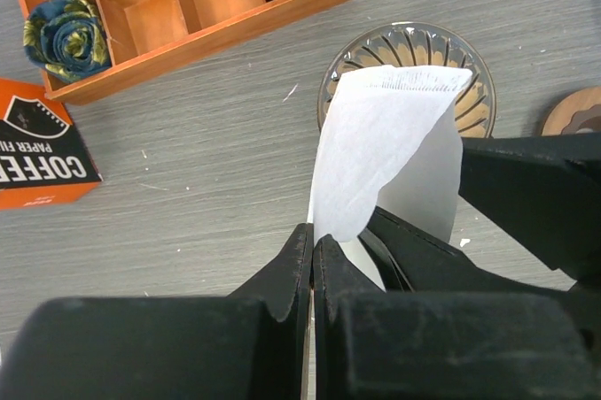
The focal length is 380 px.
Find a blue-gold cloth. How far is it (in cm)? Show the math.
Pixel: (64, 33)
Opposite edges: (52, 0), (76, 81)
Apparent size = sqrt((76 - 52)^2 + (81 - 0)^2) = 84 px
Physical size: about 9.0 cm
Distance from the camera = focal length * physical size / apparent size = 380 * 9.0 / 84 = 40.7 cm
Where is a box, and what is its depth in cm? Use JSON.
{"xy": [17, 165], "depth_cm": 36.0}
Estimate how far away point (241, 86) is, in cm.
42.4
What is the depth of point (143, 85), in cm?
44.2
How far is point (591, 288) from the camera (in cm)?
12.0
